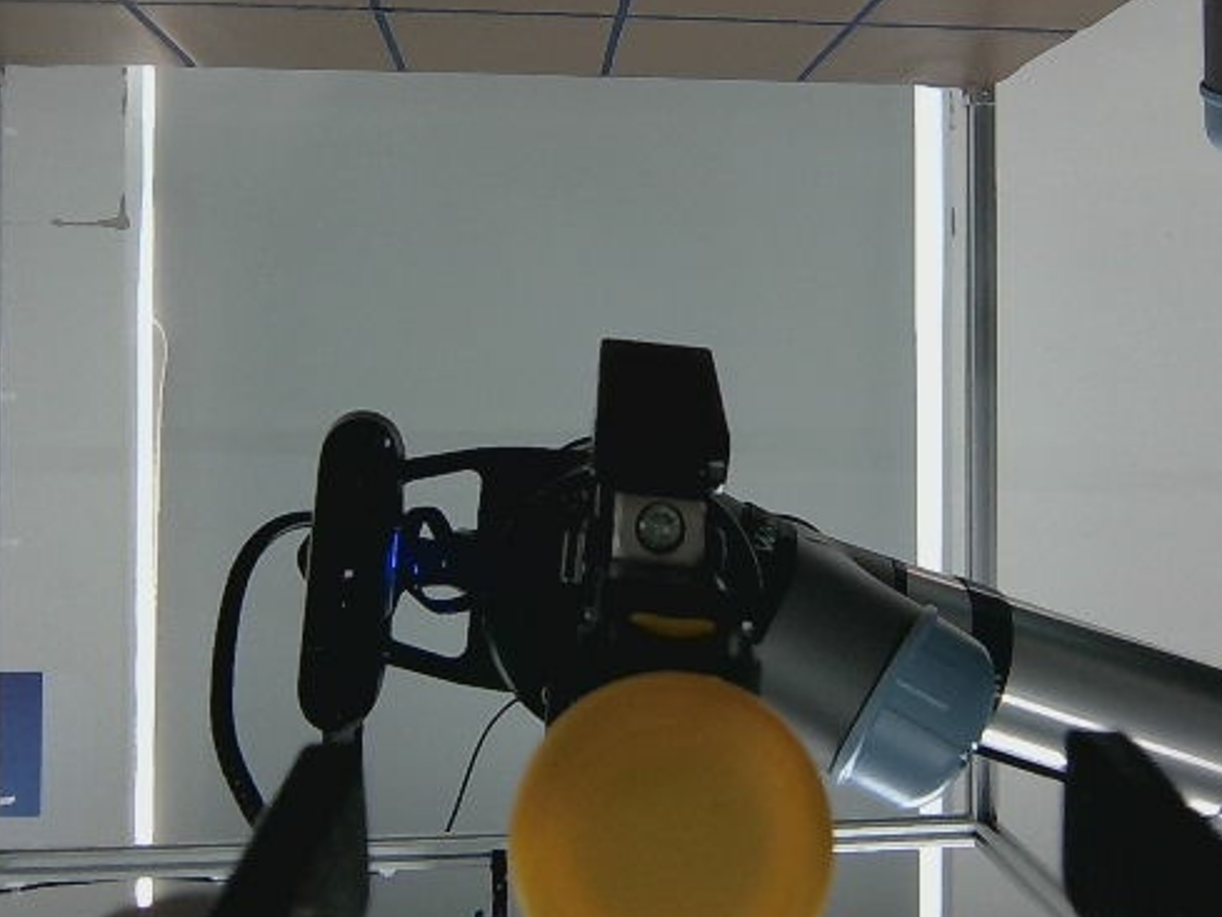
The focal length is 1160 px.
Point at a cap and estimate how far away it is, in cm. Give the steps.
Location: (670, 820)
Edges: (516, 809), (828, 809)
Size in pixels = 828 - 516 = 312 px
Actual size ≈ 4.1 cm
Depth = focal length * actual size / size in pixels = 1160 * 4.1 / 312 = 15.2 cm
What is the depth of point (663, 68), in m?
1.364
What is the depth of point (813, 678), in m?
0.431
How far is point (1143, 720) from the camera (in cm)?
56.9
